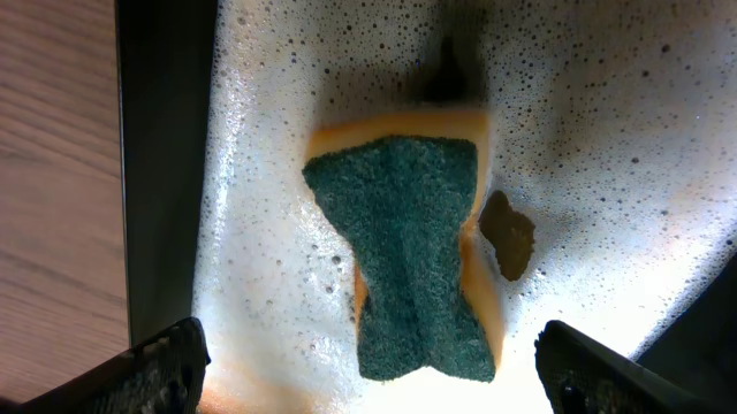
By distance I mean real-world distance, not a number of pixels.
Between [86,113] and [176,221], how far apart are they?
0.176ft

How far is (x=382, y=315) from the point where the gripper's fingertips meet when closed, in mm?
30

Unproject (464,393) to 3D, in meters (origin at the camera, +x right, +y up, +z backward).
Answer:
(0.042, -0.084, -0.167)

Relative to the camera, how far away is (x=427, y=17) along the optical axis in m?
0.107

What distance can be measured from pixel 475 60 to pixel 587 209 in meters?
0.061

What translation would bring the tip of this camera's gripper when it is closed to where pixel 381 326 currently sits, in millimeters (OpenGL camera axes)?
(5, -6, -31)

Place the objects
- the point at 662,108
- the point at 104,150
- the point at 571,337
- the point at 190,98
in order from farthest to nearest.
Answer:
the point at 104,150 > the point at 190,98 > the point at 662,108 > the point at 571,337

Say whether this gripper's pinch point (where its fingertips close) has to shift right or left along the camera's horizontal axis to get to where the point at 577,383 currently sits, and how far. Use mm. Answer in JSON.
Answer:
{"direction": "right", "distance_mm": 45}

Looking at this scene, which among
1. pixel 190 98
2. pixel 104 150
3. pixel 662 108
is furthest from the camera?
pixel 104 150

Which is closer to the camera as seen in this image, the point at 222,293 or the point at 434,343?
the point at 434,343

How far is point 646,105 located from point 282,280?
0.140 metres

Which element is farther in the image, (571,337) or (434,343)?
(434,343)

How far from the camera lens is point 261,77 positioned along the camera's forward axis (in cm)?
12.2

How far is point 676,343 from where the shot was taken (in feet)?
0.448

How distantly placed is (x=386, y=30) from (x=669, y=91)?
0.082 meters

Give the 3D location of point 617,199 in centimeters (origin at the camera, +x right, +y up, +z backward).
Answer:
(7.9, 0.3, -11.9)

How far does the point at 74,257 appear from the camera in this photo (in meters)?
0.183

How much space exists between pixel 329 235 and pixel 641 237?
108 millimetres

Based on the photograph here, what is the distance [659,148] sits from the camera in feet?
0.362

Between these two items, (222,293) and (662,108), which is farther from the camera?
(222,293)

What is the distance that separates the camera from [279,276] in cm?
15.7

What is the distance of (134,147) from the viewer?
14.2 cm

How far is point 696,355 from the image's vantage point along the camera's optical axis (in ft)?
0.451

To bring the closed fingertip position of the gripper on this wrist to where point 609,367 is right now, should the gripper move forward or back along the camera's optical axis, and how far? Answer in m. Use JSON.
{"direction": "back", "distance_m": 0.027}

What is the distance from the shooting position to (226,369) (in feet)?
0.623

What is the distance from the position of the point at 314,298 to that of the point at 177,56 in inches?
4.09

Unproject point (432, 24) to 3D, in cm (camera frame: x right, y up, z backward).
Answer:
(1.8, 5.3, -10.7)
